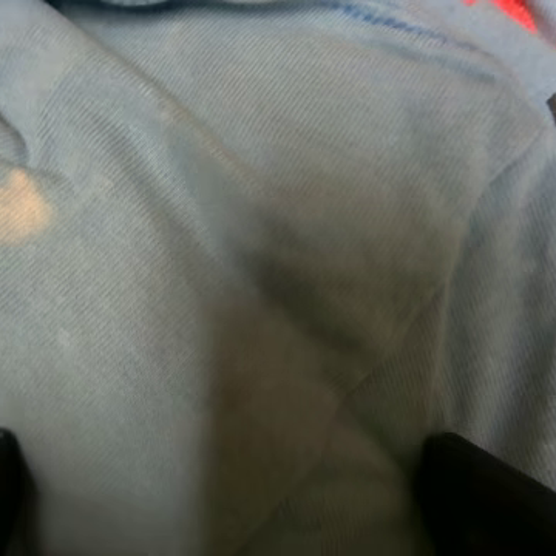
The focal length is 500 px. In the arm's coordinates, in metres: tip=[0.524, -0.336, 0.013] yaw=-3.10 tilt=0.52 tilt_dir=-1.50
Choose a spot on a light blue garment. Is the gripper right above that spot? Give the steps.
Light blue garment: pixel (223, 232)
Where the gripper would land: (216, 459)
Gap right in the image ~ 0.001 m
Gap up in the image ~ 0.043 m
Image right, in the arm's axes = (cos(yaw), sin(yaw)) = (cos(-3.10), sin(-3.10)) = (-0.999, -0.042)
Image up, in the arm's axes = (-sin(yaw), cos(yaw)) = (0.042, -0.999)
Move = gap right * image right + gap up * image up = 0.001 * (-0.999, -0.042) + 0.043 * (0.042, -0.999) = (0.001, -0.043) m
Target = tip + move = (0.524, -0.336) + (0.001, -0.043) = (0.525, -0.379) m
Distance to move = sqrt(0.001**2 + (-0.043)**2) = 0.043 m
Lined up (within 0.02 m)? 0.043 >= 0.02, so no
